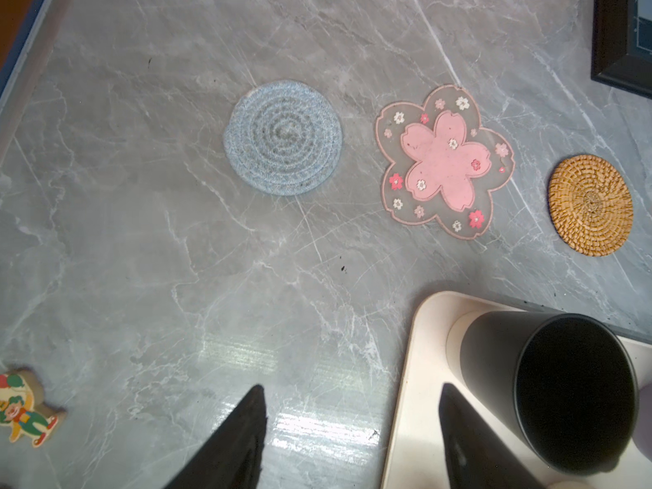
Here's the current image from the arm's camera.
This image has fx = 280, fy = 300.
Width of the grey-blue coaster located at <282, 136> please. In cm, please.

Around 10.6 centimeters

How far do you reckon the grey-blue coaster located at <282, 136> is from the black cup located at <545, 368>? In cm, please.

Around 30.3 centimeters

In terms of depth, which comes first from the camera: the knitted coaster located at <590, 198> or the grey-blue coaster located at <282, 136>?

The grey-blue coaster

